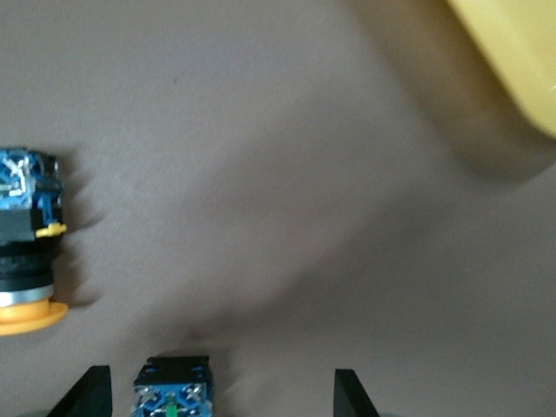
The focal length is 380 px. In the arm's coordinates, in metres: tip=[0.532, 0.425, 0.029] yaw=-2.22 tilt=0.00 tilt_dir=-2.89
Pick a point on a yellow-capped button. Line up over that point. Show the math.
Yellow-capped button: pixel (172, 408)
Going straight down, the gripper lands at: (229, 343)
Error right in the picture ~ -0.026 m
Error up in the picture ~ -0.019 m
Picture right, in the arm's axes = (cos(yaw), sin(yaw)) = (cos(-2.22), sin(-2.22)) = (-0.605, -0.797)
Picture up, in the arm's axes = (-sin(yaw), cos(yaw)) = (0.797, -0.605)
Move = error right * picture right + error up * picture up = -0.026 * (-0.605, -0.797) + (-0.019) * (0.797, -0.605) = (0.001, 0.032) m
Goal = tip + move = (0.532, 0.425) + (0.001, 0.032) = (0.533, 0.457) m
Length of the move = sqrt(0.001**2 + 0.032**2) = 0.032 m
Lined up already (within 0.02 m)? 0.032 >= 0.02, so no
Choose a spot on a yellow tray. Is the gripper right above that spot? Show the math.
Yellow tray: pixel (514, 68)
Going straight down, the gripper lands at: (229, 343)
Error right in the picture ~ 0.119 m
Error up in the picture ~ 0.127 m
Picture right, in the arm's axes = (cos(yaw), sin(yaw)) = (cos(-2.22), sin(-2.22)) = (-0.605, -0.797)
Picture up, in the arm's axes = (-sin(yaw), cos(yaw)) = (0.797, -0.605)
Move = error right * picture right + error up * picture up = 0.119 * (-0.605, -0.797) + 0.127 * (0.797, -0.605) = (0.029, -0.172) m
Goal = tip + move = (0.532, 0.425) + (0.029, -0.172) = (0.561, 0.253) m
Length of the move = sqrt(0.029**2 + (-0.172)**2) = 0.174 m
Lined up (within 0.02 m)? 0.174 >= 0.02, so no
